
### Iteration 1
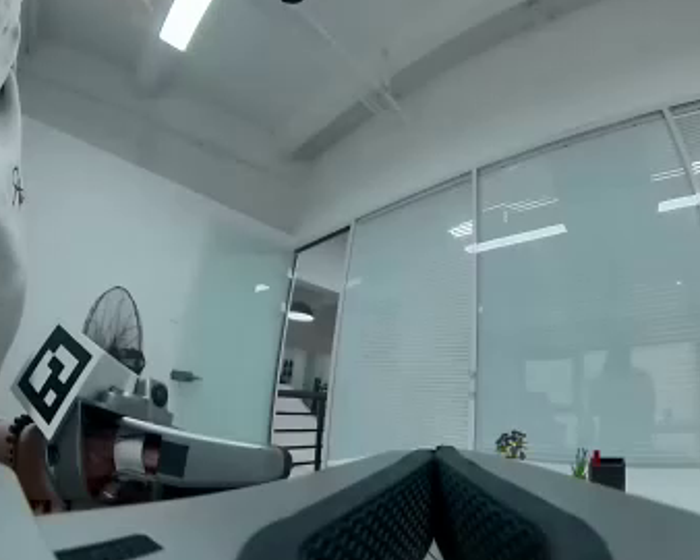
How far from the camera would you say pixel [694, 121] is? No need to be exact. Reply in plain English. The camera depth at pixel [694, 121] is 0.8 m.
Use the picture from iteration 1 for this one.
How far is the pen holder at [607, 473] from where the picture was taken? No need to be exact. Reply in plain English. Looking through the camera, the pen holder at [607, 473] is about 0.5 m away.
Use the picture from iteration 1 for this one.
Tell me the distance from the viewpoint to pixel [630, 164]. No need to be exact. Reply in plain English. The z-distance from the camera to pixel [630, 164] is 1.0 m.

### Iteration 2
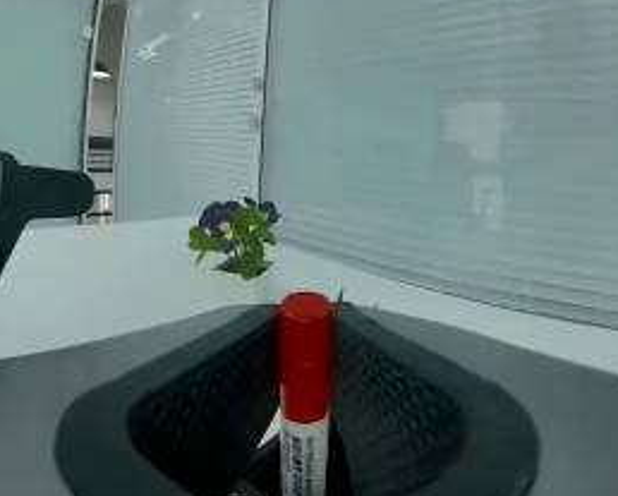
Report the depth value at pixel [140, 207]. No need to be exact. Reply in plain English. Pixel [140, 207] is at a depth of 1.4 m.
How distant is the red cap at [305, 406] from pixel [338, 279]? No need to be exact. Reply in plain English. Measured point to point, pixel [338, 279] and the red cap at [305, 406] are 0.5 m apart.
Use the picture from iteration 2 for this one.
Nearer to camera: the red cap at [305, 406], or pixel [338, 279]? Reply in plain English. From the camera's viewpoint, the closer of the red cap at [305, 406] and pixel [338, 279] is the red cap at [305, 406].

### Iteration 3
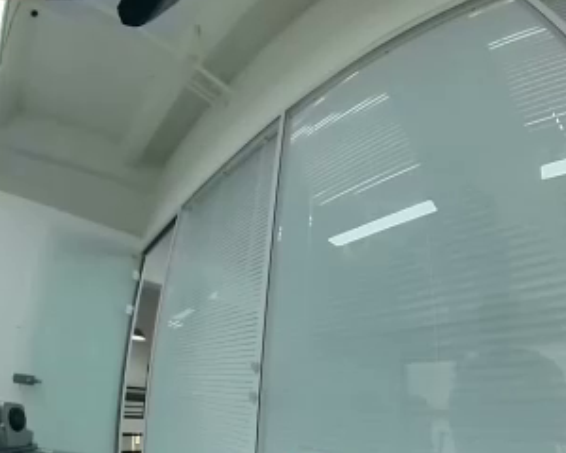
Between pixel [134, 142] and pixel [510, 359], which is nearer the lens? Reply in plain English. Out of pixel [510, 359] and pixel [134, 142], closest to the camera is pixel [510, 359].

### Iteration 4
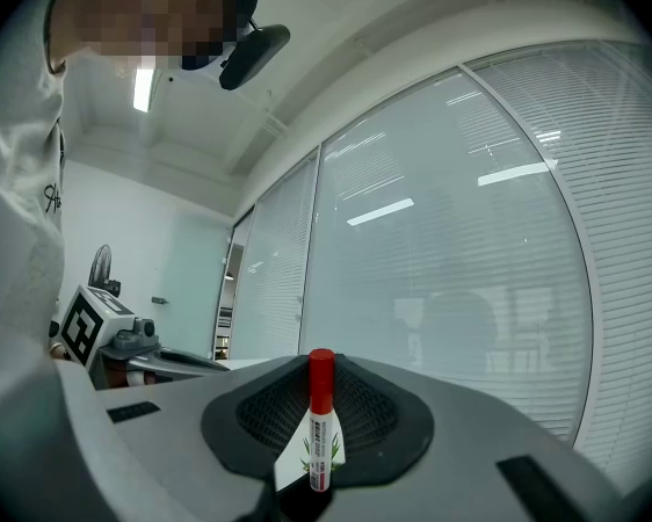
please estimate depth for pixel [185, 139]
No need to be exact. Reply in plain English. By my estimate, pixel [185, 139] is 2.1 m from the camera.
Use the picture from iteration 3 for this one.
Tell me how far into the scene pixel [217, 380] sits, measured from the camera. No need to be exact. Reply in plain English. Pixel [217, 380] sits 0.9 m from the camera.
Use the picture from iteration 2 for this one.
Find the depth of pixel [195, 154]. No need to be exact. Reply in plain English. The camera is separated from pixel [195, 154] by 1.1 m.
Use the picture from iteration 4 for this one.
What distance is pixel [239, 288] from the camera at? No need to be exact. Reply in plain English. By my estimate, pixel [239, 288] is 1.6 m from the camera.
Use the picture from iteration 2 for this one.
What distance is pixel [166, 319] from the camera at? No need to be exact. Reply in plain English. Pixel [166, 319] appears at a camera distance of 0.5 m.
